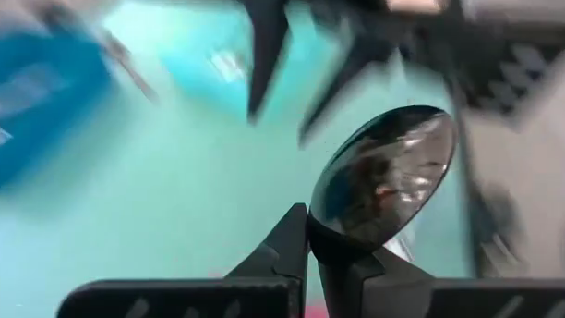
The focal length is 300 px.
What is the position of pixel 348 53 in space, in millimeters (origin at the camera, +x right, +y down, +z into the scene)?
(38, -61, 174)

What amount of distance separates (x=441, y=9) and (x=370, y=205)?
0.141 metres

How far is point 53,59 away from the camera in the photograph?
0.495m

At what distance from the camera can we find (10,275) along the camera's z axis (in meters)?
0.295

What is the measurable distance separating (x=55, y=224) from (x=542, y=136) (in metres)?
0.636

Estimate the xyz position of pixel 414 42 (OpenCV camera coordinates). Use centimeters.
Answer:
(7.2, -6.3, 16.3)

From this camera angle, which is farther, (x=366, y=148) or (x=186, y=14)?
(x=186, y=14)

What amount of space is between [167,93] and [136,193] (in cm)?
18.4

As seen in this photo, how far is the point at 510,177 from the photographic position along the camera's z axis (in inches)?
14.70

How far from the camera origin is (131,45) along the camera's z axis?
1.811ft

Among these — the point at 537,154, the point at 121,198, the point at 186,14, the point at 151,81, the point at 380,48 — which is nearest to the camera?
the point at 380,48

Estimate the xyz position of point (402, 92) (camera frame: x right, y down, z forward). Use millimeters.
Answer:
(192, -105, 476)

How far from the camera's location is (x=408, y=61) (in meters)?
0.174

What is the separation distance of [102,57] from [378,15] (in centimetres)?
45.5

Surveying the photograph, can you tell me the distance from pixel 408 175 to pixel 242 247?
0.275 m

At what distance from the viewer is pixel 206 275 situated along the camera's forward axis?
297 millimetres

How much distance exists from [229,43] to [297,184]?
0.320 meters

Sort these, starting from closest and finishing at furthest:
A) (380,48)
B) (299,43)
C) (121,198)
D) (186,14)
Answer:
(380,48)
(121,198)
(299,43)
(186,14)

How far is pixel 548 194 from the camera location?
0.358 meters

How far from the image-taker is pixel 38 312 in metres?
0.274

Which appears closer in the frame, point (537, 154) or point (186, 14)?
point (537, 154)

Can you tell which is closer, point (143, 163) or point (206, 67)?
point (143, 163)

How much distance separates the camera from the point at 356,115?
44.4 centimetres
